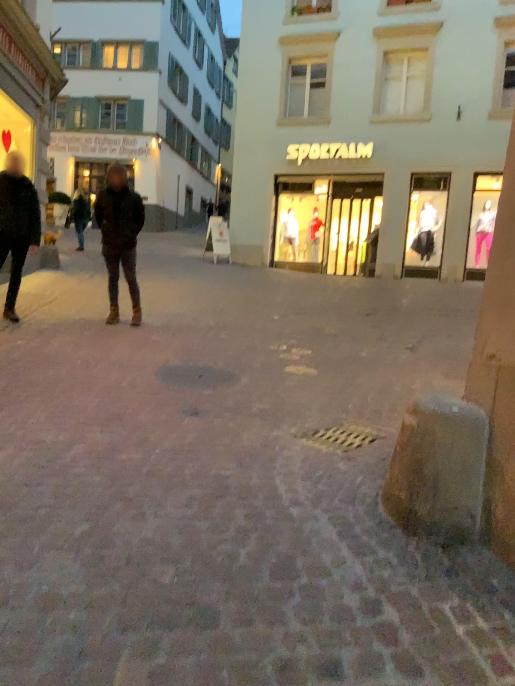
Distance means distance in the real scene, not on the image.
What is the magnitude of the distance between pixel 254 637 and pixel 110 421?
1.95 meters

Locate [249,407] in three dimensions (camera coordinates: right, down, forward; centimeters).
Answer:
(-5, 49, 390)

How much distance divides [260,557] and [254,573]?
0.34ft

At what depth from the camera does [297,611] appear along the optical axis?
5.93 feet

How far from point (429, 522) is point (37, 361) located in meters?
3.33

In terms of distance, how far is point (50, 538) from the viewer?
2.06m

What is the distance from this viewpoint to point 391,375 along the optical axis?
4938mm

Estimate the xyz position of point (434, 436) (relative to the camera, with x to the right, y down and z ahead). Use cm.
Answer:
(71, 40, 225)

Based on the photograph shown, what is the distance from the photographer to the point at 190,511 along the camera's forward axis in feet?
7.74

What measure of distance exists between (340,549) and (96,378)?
8.42 ft

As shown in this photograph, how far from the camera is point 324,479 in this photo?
2799mm

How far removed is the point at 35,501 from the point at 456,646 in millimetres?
1652

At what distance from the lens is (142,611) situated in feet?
5.71

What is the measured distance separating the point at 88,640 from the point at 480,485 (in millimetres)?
1509

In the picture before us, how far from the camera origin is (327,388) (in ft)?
14.7

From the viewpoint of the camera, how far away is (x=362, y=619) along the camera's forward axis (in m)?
1.80

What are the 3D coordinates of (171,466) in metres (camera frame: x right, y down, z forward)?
(-0.42, 0.64, 2.79)

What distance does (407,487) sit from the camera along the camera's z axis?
2.29 metres
